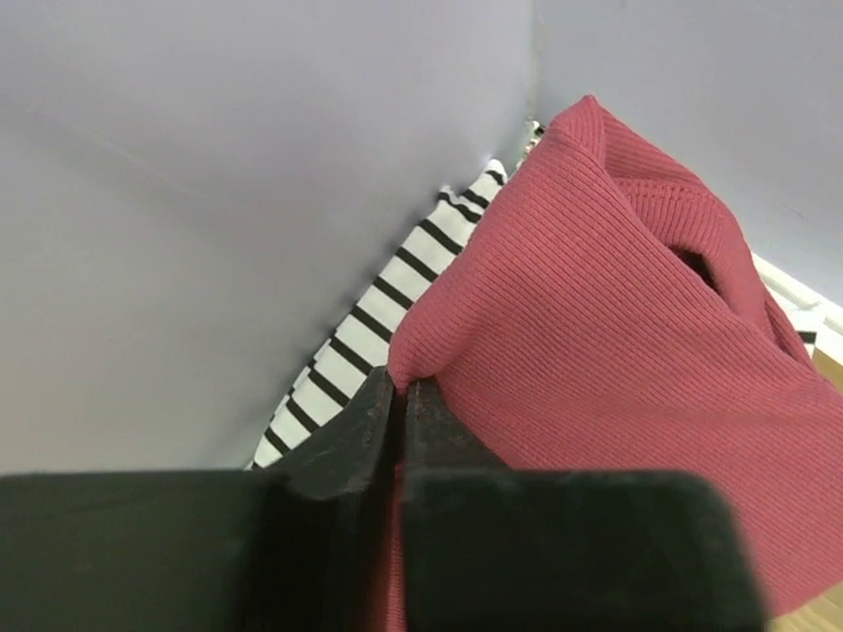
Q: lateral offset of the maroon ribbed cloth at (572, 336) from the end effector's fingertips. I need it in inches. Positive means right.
+1.6
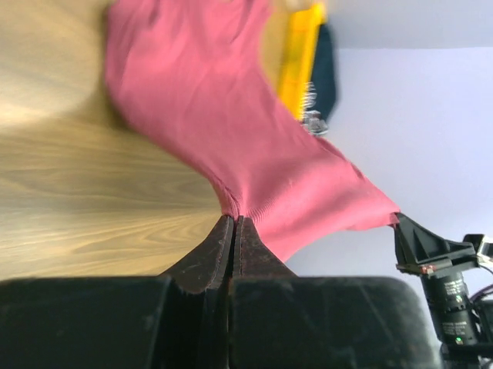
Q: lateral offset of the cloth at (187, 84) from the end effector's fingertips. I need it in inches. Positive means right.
-2.7
